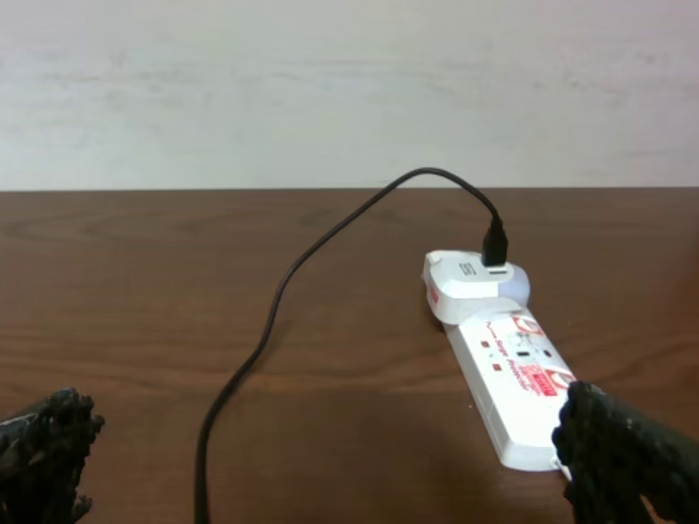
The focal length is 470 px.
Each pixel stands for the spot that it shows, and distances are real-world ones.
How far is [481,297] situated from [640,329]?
0.500 ft

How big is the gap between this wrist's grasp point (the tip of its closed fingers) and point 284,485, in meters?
0.188

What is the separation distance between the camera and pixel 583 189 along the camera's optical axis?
638 mm

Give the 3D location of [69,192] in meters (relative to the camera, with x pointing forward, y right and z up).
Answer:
(0.583, -0.363, 0.090)

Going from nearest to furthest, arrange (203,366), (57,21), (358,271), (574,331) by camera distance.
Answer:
(203,366) < (574,331) < (358,271) < (57,21)

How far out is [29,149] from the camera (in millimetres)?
549

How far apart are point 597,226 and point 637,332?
0.184 meters

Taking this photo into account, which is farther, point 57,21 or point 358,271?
point 57,21

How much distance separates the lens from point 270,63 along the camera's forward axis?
0.530 meters

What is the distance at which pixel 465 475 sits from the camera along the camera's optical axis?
26.8 centimetres

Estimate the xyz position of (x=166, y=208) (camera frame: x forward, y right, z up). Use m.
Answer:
(0.547, -0.218, 0.063)

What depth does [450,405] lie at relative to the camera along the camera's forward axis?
0.311 metres

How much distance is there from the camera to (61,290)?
40.5 centimetres

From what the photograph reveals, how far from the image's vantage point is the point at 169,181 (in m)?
0.589

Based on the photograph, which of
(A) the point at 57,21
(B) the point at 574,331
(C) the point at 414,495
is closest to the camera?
(C) the point at 414,495

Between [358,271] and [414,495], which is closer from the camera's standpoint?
[414,495]

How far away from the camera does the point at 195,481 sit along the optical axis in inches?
10.14

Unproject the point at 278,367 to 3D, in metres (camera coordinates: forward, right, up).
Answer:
(0.335, -0.051, -0.075)

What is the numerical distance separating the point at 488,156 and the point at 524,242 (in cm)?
15.5

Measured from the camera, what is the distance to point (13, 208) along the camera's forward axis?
1.784 feet

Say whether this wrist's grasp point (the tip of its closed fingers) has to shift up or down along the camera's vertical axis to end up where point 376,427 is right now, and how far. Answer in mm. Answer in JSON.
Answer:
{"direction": "down", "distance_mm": 68}

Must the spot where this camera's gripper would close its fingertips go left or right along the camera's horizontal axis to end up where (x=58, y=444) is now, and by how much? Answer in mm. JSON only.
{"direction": "left", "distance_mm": 43}

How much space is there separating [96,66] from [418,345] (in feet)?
1.526

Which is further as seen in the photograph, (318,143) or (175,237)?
(318,143)

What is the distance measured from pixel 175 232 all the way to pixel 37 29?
0.267m

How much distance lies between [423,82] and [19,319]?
18.90 inches

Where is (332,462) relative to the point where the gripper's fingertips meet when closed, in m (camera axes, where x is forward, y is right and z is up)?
(0.177, -0.003, -0.081)
